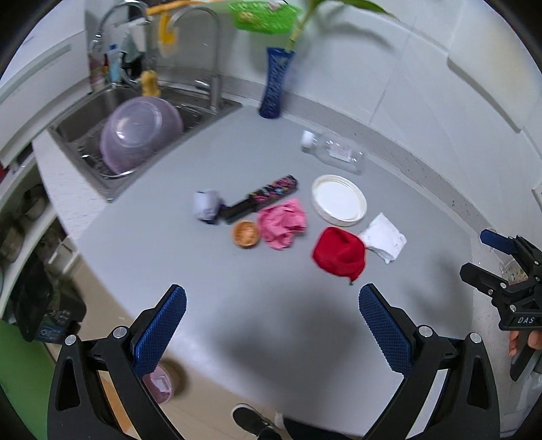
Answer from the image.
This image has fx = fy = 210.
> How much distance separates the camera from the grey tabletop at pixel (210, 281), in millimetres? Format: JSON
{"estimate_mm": 236}
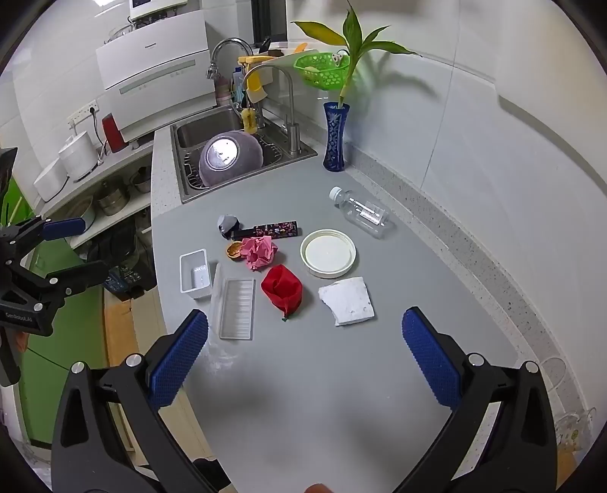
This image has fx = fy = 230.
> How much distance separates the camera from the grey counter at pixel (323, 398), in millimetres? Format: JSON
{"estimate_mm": 265}
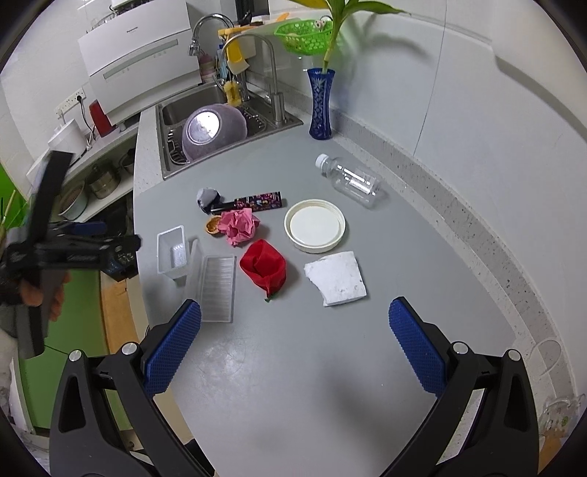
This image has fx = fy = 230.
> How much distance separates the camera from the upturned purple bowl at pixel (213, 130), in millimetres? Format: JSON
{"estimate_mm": 517}
